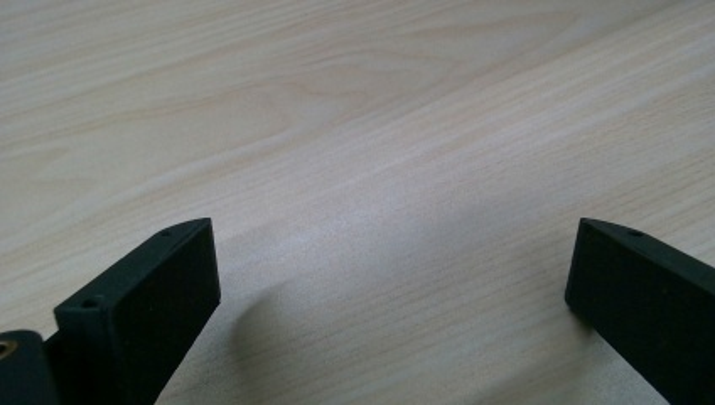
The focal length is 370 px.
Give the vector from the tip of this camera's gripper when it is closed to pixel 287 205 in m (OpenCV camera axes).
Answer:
(-0.041, -0.006, 0.051)

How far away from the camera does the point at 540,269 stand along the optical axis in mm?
141

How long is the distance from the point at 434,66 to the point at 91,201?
0.186m

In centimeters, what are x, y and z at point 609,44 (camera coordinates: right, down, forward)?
(13.4, -8.4, 19.3)

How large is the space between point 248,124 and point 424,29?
0.114 meters

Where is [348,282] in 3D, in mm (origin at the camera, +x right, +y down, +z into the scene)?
(-4, 32, 145)

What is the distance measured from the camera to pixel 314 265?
0.492ft

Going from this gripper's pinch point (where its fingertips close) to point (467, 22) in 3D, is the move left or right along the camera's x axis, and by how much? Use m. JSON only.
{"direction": "right", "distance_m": 0.054}

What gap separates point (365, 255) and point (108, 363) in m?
0.100

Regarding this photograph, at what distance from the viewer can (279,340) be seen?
13.8 cm

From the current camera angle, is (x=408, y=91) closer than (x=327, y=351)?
No

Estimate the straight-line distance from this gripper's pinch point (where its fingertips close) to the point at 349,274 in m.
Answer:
0.041

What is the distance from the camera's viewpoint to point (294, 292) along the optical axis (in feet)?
0.477

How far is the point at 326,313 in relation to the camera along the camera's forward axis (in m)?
0.141

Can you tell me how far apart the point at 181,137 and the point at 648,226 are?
0.715 ft

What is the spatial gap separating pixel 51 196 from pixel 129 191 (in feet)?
0.136

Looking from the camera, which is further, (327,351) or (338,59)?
(338,59)

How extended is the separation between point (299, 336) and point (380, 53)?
0.154m

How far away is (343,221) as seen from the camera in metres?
0.158

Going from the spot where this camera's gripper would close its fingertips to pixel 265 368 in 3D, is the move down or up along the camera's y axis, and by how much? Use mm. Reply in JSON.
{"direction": "down", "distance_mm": 53}

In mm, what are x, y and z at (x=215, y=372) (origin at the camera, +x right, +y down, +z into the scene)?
(-53, 62, 134)

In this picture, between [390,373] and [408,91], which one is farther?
[408,91]

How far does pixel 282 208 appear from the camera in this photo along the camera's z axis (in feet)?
0.537

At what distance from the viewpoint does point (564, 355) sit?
0.417ft

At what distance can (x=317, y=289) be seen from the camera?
0.476ft
